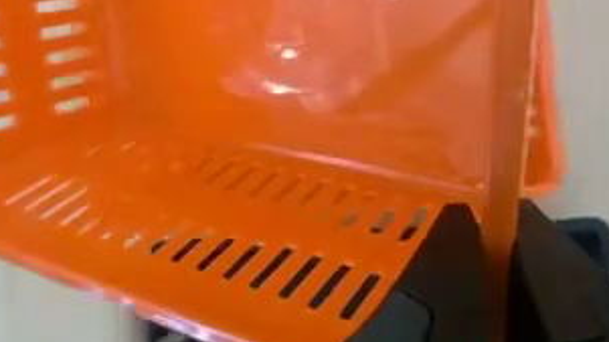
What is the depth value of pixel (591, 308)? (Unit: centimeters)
That's 6.6 centimeters.
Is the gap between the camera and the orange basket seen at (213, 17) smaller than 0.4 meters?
yes
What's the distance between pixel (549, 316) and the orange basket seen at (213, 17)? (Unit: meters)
About 0.160 meters apart.
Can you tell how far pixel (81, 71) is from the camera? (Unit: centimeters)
Estimated at 21.7 centimeters.
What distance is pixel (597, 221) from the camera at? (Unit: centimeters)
25.4 centimeters.
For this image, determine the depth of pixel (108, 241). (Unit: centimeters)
Its depth is about 16.7 centimeters.
